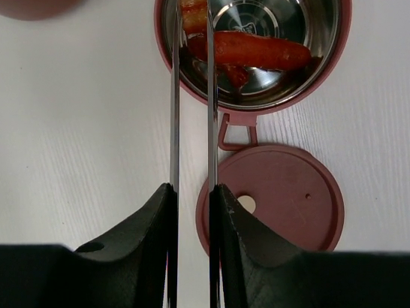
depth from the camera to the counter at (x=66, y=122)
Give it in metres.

That's 0.299 m.

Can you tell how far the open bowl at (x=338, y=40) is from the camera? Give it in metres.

About 0.219 m.

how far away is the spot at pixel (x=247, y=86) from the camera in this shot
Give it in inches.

Looks like 10.9 in.

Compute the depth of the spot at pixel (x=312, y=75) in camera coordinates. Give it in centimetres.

The depth is 22.8 cm.

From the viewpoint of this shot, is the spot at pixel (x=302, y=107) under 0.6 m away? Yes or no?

yes

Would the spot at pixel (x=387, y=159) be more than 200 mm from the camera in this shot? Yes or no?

yes

